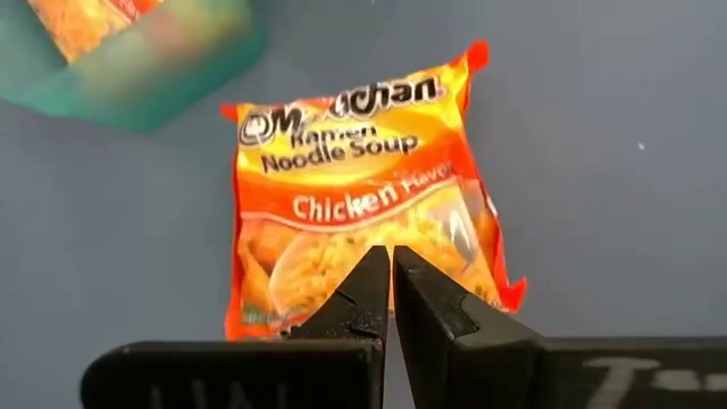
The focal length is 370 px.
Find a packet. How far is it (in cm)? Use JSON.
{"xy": [357, 175], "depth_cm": 15.4}
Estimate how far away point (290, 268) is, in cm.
15.6
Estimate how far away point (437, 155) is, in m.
0.147
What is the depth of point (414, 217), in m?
0.147
